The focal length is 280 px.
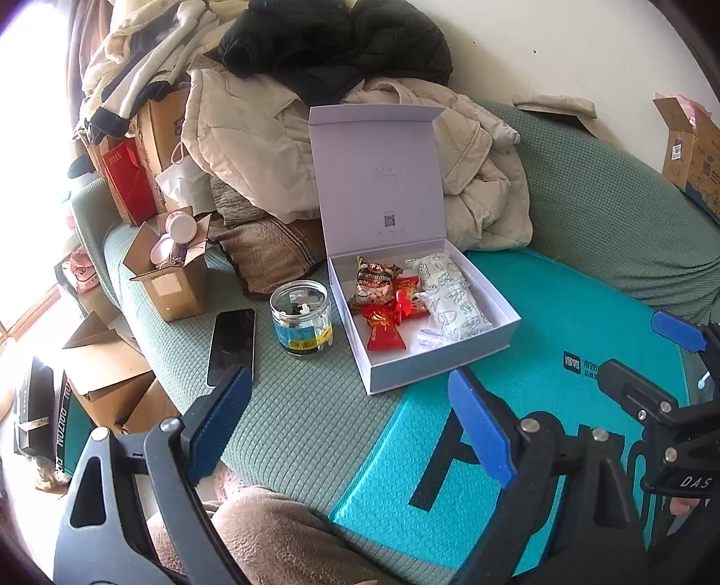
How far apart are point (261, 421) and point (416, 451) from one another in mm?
184

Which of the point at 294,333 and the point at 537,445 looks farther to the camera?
the point at 294,333

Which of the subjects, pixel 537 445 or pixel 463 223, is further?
pixel 463 223

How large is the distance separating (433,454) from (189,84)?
2.453 ft

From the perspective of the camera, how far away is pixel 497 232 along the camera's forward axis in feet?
1.738

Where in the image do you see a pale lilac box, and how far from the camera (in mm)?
(407,371), 311 mm

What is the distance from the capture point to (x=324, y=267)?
51.8 centimetres

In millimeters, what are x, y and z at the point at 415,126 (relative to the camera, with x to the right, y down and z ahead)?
(112, -287, 421)

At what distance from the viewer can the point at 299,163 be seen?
1.298ft

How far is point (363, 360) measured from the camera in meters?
0.314

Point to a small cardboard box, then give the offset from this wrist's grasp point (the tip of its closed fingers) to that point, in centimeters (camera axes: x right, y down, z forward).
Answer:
(173, 279), offset (-27.5, -4.9, 23.5)

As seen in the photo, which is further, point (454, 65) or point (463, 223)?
point (454, 65)

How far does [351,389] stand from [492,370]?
0.196 metres

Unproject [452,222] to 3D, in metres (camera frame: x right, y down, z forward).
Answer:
(0.188, -0.123, 0.484)

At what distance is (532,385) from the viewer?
12.19 inches

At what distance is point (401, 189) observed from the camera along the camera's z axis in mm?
444

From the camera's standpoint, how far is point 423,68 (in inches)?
19.63

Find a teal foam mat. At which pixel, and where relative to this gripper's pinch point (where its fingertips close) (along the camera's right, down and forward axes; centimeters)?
(433,420), offset (9.6, 12.1, 16.0)

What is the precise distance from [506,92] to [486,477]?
84.3 cm

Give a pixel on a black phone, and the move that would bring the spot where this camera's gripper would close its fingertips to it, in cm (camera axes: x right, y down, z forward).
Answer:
[232,340], offset (-17.7, 4.2, 25.0)

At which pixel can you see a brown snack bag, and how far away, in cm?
(376, 281), 41.6 cm

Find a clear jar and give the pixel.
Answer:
(302,317)

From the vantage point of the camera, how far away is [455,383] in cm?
10.5
